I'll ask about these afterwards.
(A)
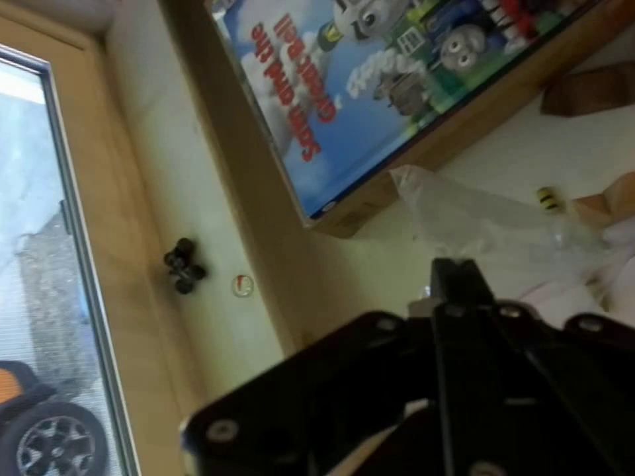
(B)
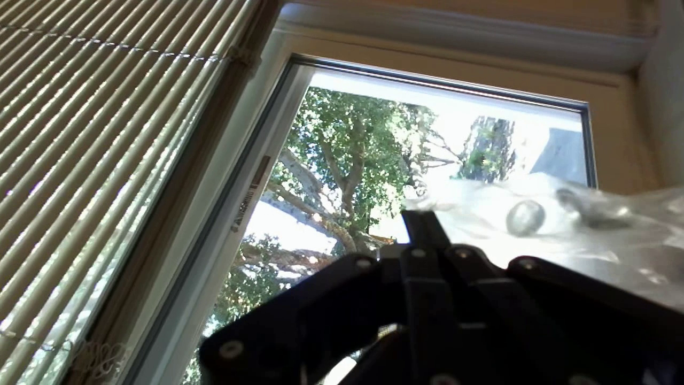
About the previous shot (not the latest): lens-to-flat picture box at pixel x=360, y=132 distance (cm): 32.1
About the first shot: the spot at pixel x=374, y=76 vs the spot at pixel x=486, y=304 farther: spot at pixel x=374, y=76
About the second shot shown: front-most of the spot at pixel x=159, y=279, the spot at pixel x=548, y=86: spot at pixel x=159, y=279
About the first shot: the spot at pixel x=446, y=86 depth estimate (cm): 28.6
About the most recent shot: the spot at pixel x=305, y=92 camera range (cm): 50.5
